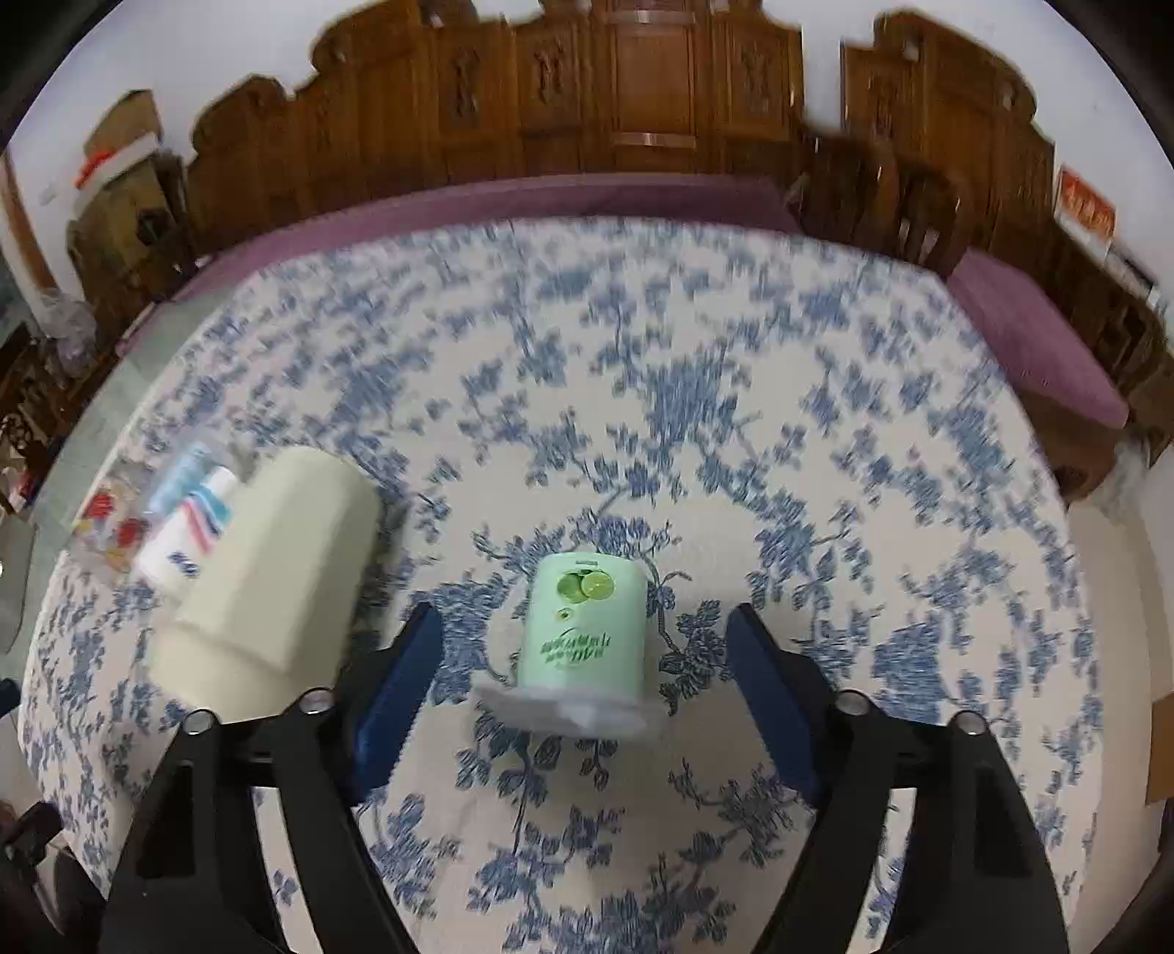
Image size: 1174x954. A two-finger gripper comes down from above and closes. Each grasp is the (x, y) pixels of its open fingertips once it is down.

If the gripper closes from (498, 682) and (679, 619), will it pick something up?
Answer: Yes

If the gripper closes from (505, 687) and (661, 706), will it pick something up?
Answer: Yes

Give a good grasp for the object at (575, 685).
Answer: [[505, 649], [671, 653]]

